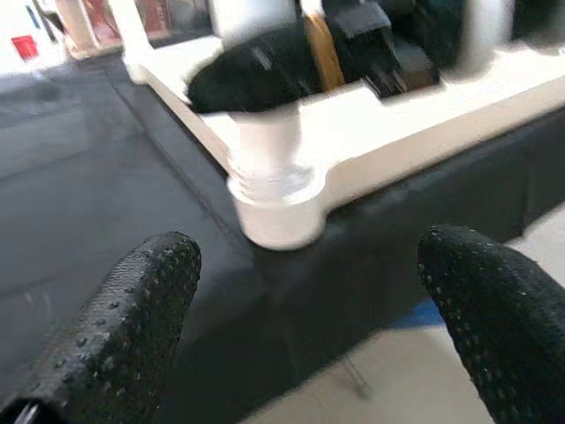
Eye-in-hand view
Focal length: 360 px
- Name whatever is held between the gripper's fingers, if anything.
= Nothing; the fingers are open.
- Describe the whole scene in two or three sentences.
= Two dark, dotted gripper fingers reach in from the lower corners, over the edge of a surface with a black covering. Beyond them is a pale frame-like structure with a whitish cylindrical piece at its corner, and some dark items rest above it. The view is blurry, with a light floor at the lower right and a small red object at the upper left.
- What is the depth separation between the spot at (466, 25) and the point @ (274, 208), the farther of the two (centimeters)? Number only.
= 8.1
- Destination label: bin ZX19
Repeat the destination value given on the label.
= The destination value is ZX19.
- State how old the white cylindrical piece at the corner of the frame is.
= The photo can't show how old that piece is.
